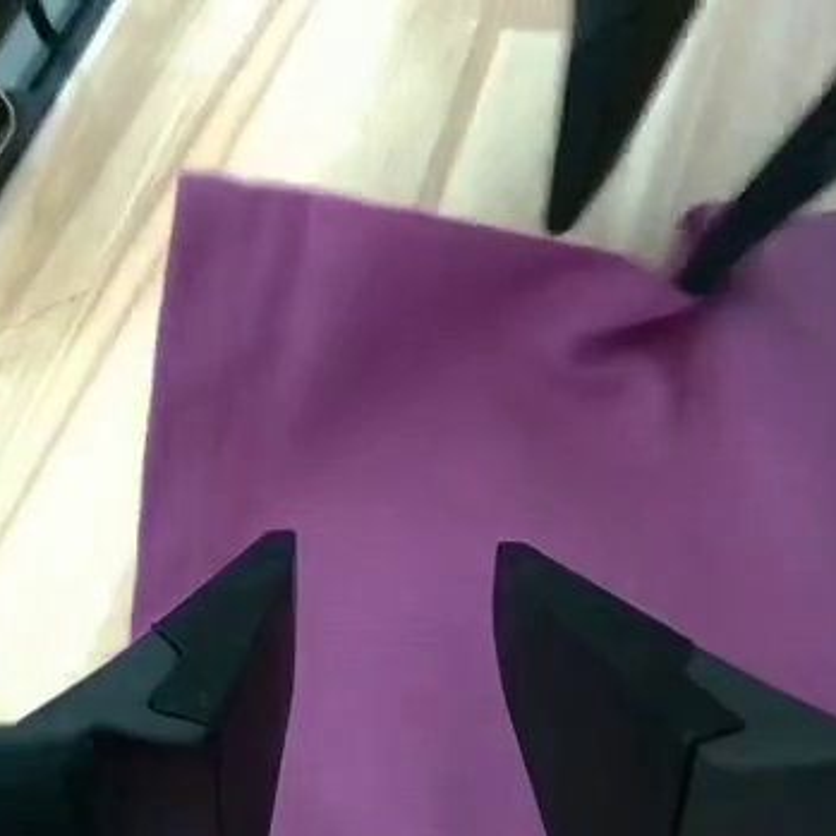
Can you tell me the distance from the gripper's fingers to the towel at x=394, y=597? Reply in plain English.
Around 2.1 in, I'd say.

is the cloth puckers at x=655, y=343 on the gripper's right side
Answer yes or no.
yes

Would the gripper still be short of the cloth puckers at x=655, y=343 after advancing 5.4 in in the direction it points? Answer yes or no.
no

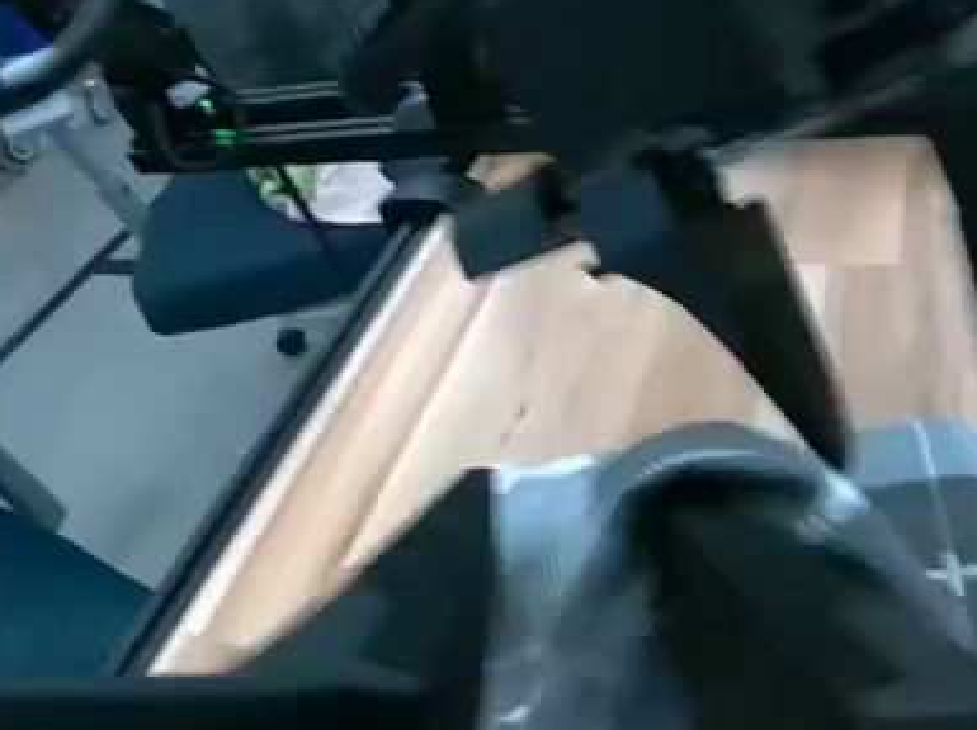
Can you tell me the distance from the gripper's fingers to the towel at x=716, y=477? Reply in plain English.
Around 0.7 in, I'd say.

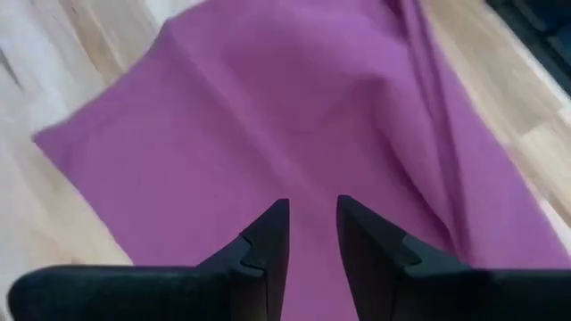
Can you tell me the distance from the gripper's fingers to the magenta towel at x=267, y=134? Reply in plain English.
Around 3.4 in, I'd say.

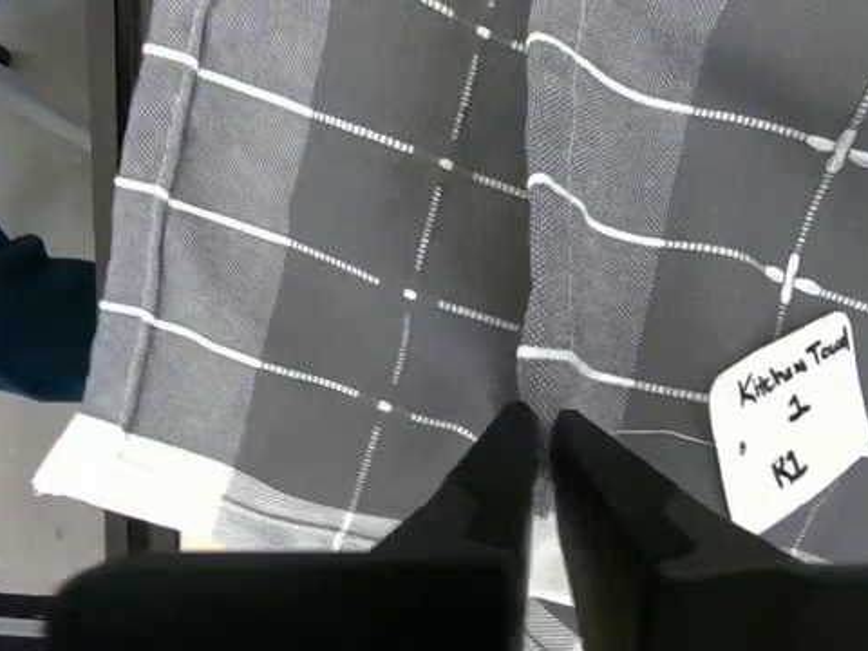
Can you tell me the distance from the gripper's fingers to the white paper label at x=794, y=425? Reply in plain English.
Around 3.0 in, I'd say.

